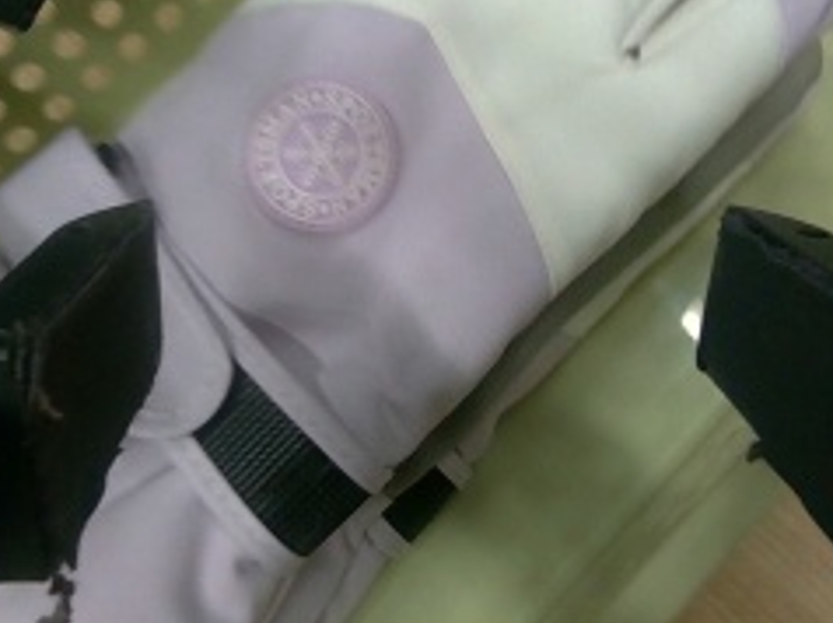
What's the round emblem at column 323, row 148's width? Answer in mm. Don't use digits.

twenty-seven millimetres

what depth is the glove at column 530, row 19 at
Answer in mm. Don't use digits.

one hundred forty-six millimetres

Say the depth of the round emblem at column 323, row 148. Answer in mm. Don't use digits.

one hundred forty-two millimetres

